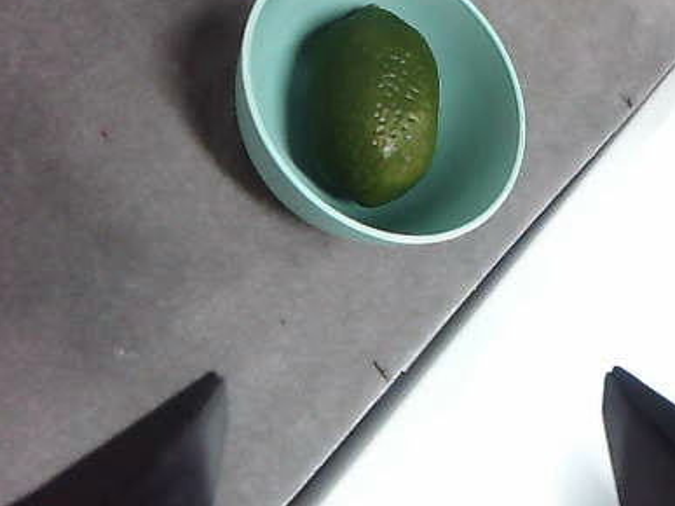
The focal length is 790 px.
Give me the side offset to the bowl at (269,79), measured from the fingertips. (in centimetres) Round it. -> Left: 6 centimetres.
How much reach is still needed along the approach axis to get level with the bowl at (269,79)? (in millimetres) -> Roughly 221 millimetres.
